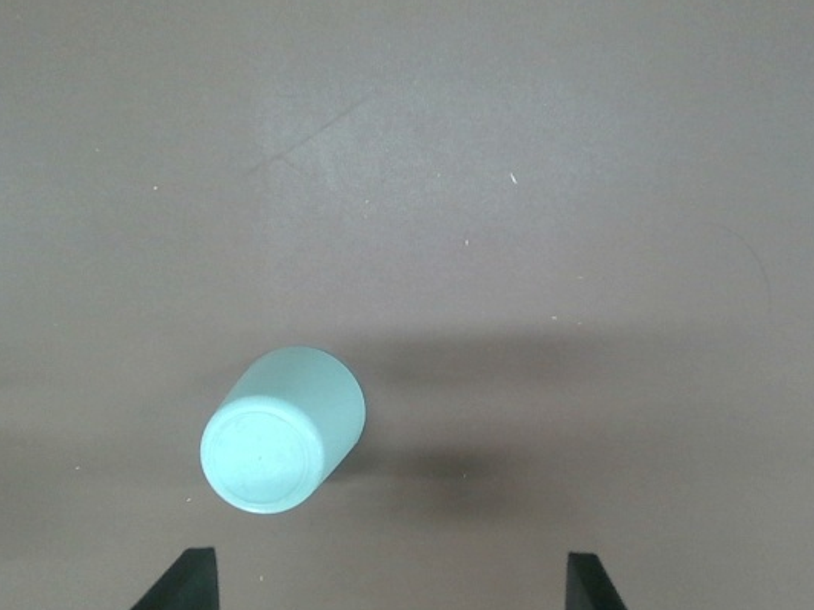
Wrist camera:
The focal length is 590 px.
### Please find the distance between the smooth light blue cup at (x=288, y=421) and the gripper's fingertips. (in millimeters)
approx 115 mm

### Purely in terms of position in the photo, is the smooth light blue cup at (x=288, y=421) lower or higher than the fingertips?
higher

